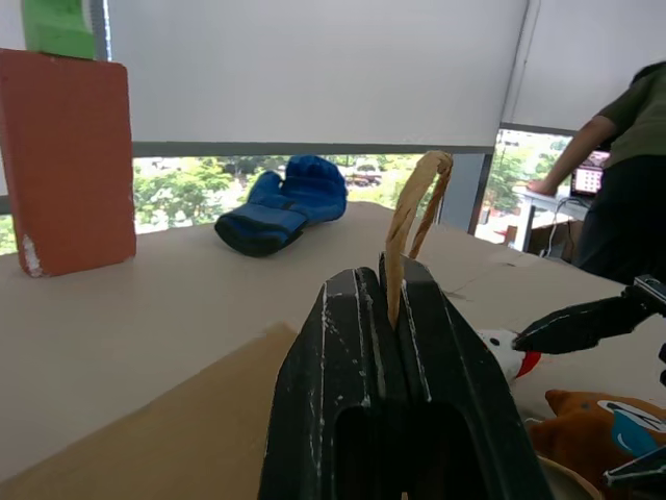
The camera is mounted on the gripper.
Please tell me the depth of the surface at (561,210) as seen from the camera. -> The camera is 50 in from the surface at (561,210).
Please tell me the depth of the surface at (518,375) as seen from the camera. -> The camera is 13 in from the surface at (518,375).
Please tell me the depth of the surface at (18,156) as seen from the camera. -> The camera is 16 in from the surface at (18,156).
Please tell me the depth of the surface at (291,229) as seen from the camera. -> The camera is 22 in from the surface at (291,229).
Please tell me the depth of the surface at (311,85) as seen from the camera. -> The camera is 34 in from the surface at (311,85).
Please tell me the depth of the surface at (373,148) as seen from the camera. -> The camera is 40 in from the surface at (373,148).
